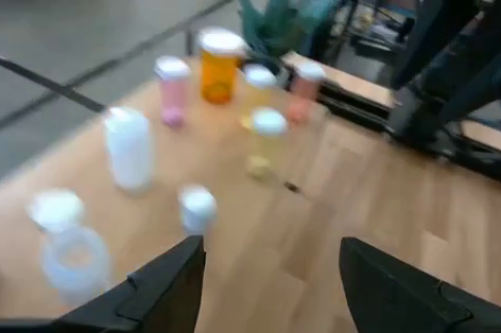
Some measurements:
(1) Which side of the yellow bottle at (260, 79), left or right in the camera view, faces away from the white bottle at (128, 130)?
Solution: Right
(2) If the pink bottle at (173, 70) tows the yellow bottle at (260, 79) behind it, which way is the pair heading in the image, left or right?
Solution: Left
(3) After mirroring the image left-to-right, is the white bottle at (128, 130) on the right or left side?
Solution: Right
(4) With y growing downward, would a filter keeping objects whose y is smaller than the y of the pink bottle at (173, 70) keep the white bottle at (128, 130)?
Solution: No
